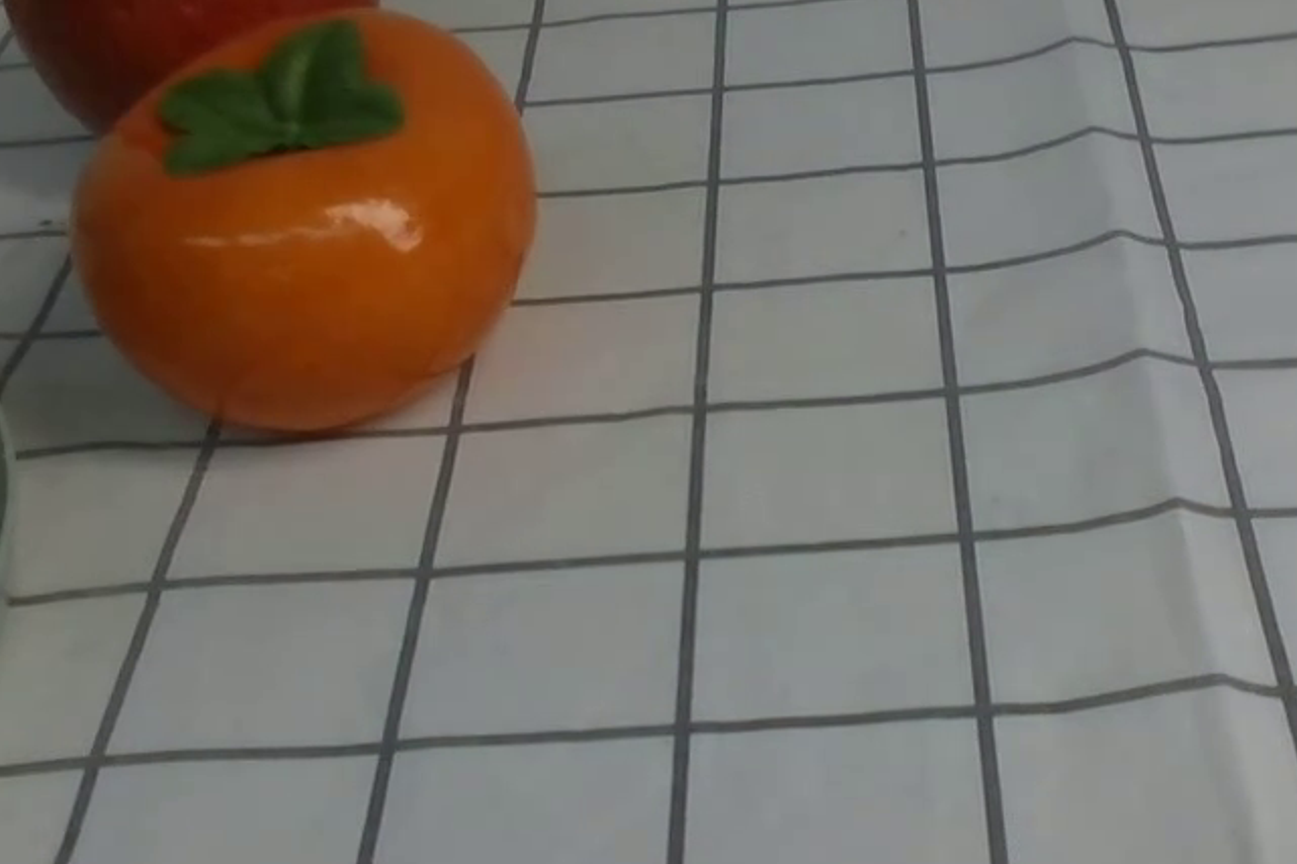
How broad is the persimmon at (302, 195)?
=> 8.4 cm.
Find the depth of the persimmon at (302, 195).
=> 31.4 cm.
